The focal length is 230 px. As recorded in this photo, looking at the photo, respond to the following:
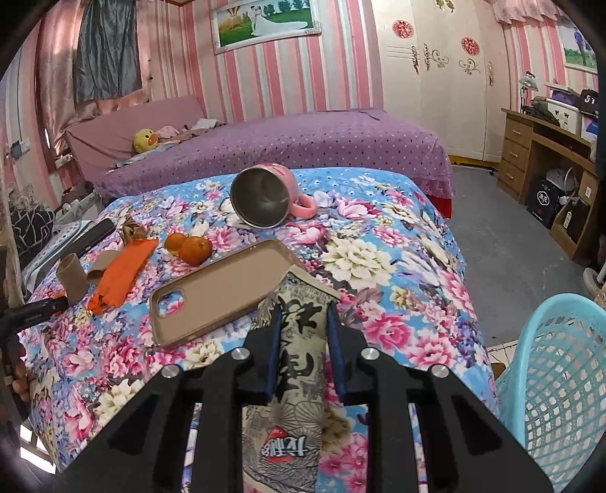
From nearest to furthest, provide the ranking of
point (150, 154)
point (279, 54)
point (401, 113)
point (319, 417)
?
point (319, 417), point (150, 154), point (401, 113), point (279, 54)

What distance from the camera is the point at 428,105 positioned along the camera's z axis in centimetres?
171.7

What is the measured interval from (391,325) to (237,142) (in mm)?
1083

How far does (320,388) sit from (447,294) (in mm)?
136

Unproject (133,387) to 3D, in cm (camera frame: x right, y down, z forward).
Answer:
(-13.5, 11.0, 12.4)

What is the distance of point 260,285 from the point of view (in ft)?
0.668

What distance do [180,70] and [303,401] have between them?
345.8 centimetres

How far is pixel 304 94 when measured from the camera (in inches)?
92.41

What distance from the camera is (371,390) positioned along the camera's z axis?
0.062 metres

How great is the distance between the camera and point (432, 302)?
0.162 metres

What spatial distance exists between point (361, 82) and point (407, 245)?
9.226ft

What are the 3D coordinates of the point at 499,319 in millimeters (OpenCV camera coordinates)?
(723, 260, 607)

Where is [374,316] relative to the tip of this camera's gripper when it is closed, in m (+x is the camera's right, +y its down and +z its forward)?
(0.052, 0.014, 0.035)

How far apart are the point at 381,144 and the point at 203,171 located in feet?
2.592

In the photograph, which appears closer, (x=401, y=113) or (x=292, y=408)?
(x=292, y=408)

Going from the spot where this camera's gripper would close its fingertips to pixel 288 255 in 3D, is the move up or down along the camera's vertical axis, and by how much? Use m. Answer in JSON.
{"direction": "up", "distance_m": 0.031}

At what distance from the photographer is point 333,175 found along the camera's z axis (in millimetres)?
371

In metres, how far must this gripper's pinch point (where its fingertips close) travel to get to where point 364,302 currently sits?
0.066

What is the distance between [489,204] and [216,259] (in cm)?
180.5

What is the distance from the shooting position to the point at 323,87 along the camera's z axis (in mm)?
2266

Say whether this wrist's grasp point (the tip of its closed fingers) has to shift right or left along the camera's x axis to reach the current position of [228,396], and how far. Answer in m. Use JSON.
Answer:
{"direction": "left", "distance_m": 0.023}

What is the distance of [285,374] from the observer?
88 mm

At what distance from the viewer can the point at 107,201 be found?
112.3cm

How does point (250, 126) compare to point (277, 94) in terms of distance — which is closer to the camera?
point (250, 126)

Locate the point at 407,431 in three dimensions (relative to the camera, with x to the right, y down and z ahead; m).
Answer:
(0.026, 0.046, 0.041)

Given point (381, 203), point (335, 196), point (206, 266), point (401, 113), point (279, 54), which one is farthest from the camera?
point (279, 54)

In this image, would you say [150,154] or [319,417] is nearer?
[319,417]
